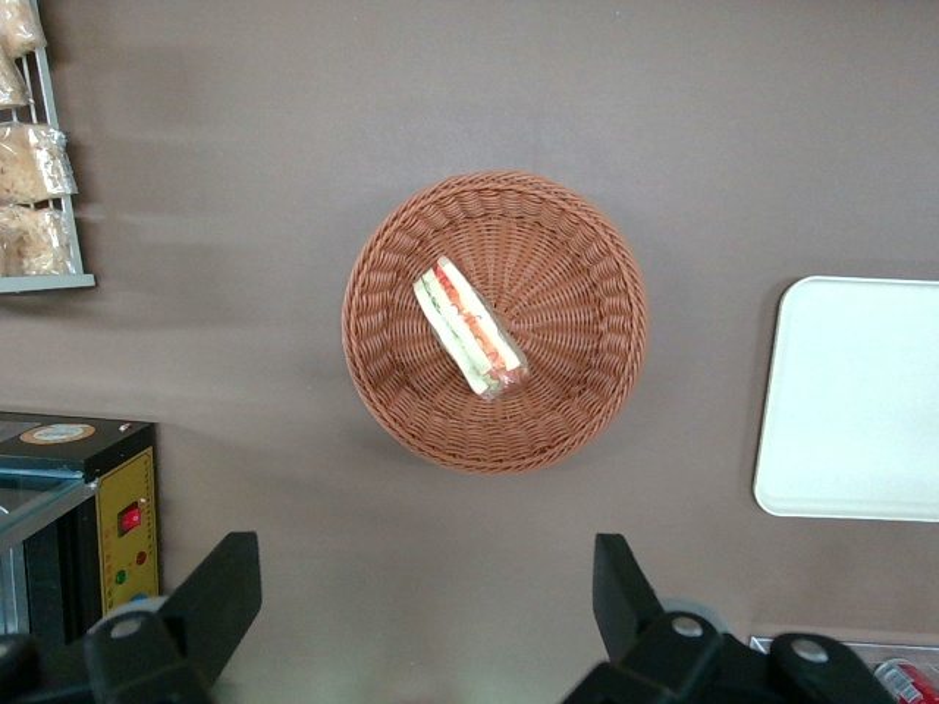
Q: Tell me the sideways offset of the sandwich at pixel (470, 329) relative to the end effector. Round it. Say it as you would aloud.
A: One centimetre to the right
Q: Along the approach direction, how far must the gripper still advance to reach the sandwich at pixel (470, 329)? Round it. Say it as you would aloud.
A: Thirty-four centimetres
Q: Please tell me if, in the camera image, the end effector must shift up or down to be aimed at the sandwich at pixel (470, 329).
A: Up
